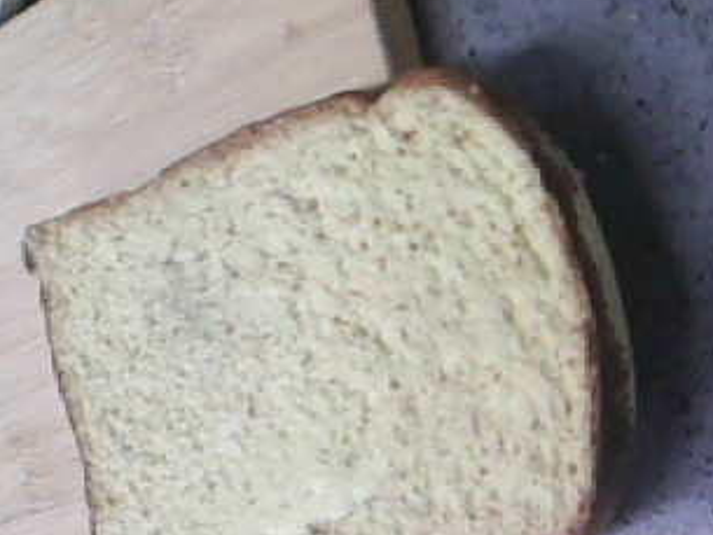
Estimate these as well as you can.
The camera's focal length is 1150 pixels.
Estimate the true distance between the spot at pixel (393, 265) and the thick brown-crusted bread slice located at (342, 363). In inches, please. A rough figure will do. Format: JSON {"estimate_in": 1}
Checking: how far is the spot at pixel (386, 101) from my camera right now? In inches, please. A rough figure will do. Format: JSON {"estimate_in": 9}
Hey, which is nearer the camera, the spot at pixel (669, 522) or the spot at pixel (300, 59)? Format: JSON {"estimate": "spot at pixel (669, 522)"}
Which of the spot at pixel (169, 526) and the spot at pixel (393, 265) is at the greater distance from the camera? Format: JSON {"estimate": "spot at pixel (169, 526)"}
